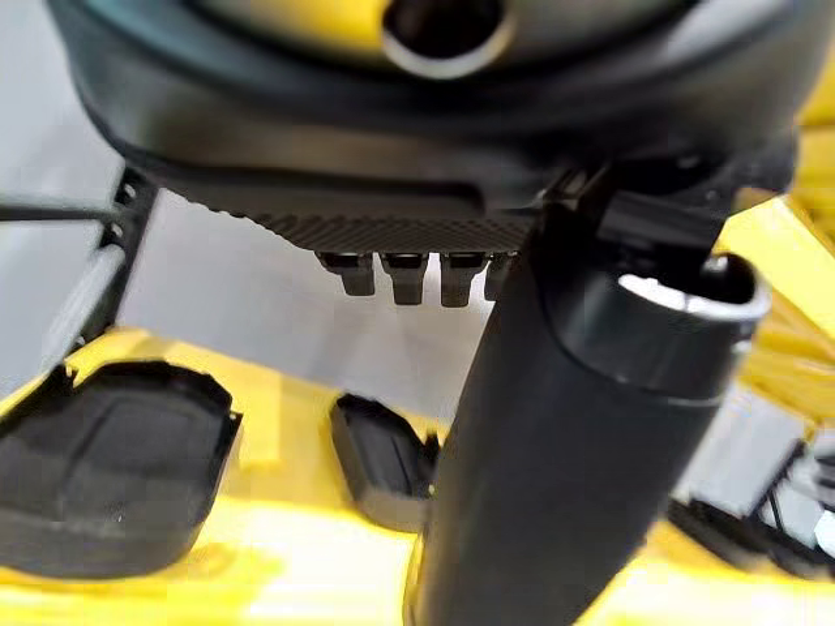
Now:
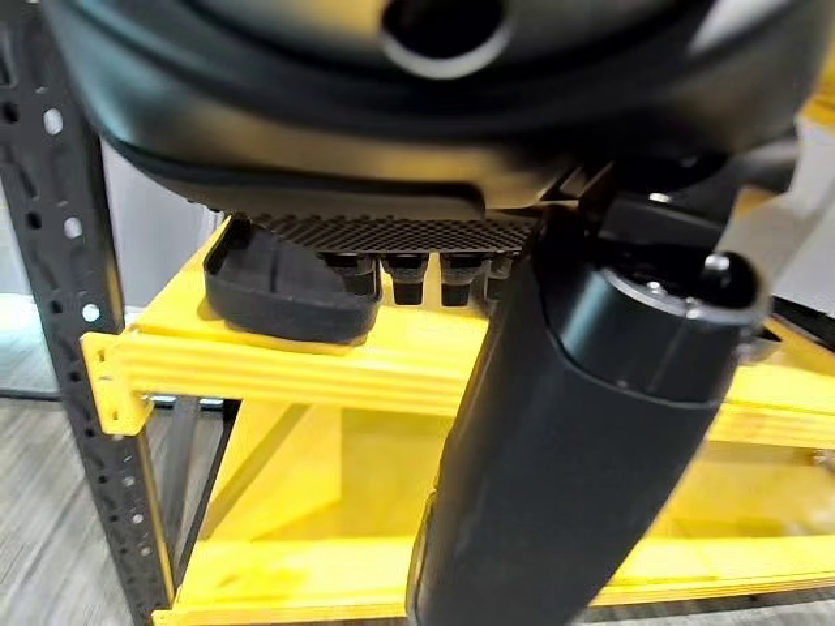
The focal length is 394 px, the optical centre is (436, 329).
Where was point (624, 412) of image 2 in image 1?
on the gripper
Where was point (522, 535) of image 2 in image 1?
on the gripper
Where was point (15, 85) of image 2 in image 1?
out of view
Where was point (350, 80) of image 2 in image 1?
on the gripper
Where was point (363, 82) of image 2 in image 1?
on the gripper
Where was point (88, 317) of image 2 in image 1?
out of view
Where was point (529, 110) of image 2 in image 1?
on the gripper
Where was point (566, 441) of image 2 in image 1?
on the gripper
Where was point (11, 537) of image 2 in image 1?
out of view
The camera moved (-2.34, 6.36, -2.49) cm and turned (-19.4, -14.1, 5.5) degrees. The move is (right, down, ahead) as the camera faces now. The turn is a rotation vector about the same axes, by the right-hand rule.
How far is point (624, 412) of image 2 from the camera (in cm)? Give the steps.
In image 1: it moves with the camera, so can't triangulate
Depth by eye: about 5.8 cm
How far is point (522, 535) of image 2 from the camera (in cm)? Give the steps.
In image 1: it moves with the camera, so can't triangulate
Depth by eye: about 7.0 cm
